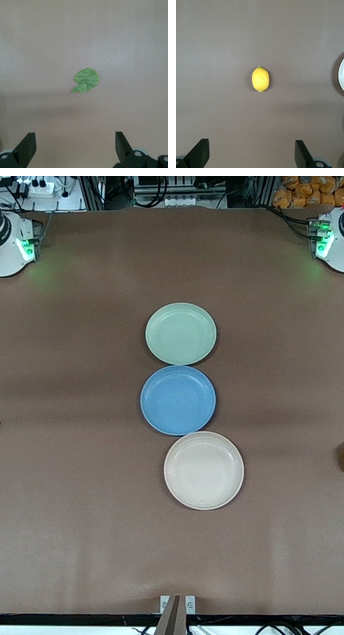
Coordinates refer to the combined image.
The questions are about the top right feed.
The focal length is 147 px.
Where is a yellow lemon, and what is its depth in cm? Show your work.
Position in the image: (261, 79)
Edge pixels: (260, 66), (260, 91)
Size in the image = 91 − 66 = 25 px
Real size ≈ 9.3 cm
Distance from the camera = focal length × real size ÷ size in the image = 147 × 9.3 ÷ 25 = 54.7 cm
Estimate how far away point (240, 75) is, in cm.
56.2
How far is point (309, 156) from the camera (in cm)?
11.6
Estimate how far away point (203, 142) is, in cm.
14.2
